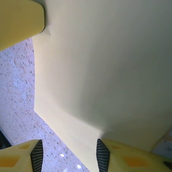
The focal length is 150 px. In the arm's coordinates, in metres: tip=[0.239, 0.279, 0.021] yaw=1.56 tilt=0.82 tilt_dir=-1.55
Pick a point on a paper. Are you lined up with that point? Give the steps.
Paper: pixel (105, 67)
Going straight down, the gripper lands at: (87, 133)
Offset right in the picture ≈ 0.009 m
Offset up in the picture ≈ 0.050 m
Picture right, in the arm's axes = (cos(yaw), sin(yaw)) = (cos(1.56), sin(1.56)) = (0.011, 1.000)
Picture up, in the arm's axes = (-sin(yaw), cos(yaw)) = (-1.000, 0.011)
Move = offset right · picture right + offset up · picture up = 0.009 · (0.011, 1.000) + 0.050 · (-1.000, 0.011) = (-0.050, 0.010) m
Goal = tip + move = (0.239, 0.279) + (-0.050, 0.010) = (0.189, 0.289) m
Distance to move = √((-0.050)² + 0.010²) = 0.051 m
Lined up (within 0.02 m)? 0.051 ≥ 0.02, so no
